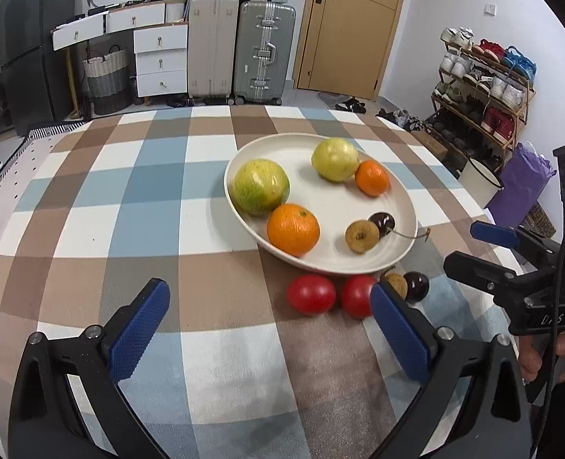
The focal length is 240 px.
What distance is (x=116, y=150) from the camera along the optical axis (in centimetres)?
30.1

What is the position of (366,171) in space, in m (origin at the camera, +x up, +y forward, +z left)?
(0.073, 0.295, -0.110)

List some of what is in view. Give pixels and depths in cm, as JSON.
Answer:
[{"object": "tomatoes", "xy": [311, 294], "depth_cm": 17.9}]

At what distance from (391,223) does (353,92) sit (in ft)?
9.69

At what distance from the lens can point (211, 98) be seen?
1776 millimetres

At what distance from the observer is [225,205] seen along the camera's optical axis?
0.868 ft

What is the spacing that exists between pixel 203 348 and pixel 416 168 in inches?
17.79

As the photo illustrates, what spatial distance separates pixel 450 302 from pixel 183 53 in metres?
2.15

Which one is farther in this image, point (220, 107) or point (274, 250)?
point (220, 107)

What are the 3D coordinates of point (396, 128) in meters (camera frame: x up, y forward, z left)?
(0.253, 0.533, -0.298)

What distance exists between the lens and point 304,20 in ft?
5.92

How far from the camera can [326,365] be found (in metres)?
0.17

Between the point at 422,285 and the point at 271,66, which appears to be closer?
the point at 422,285

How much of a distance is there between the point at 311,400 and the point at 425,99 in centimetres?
266.6

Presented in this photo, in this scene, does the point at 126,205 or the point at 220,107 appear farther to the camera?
the point at 220,107

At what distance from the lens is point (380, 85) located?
250.2cm

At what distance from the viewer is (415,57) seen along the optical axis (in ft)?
5.96

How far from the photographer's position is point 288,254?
210 millimetres
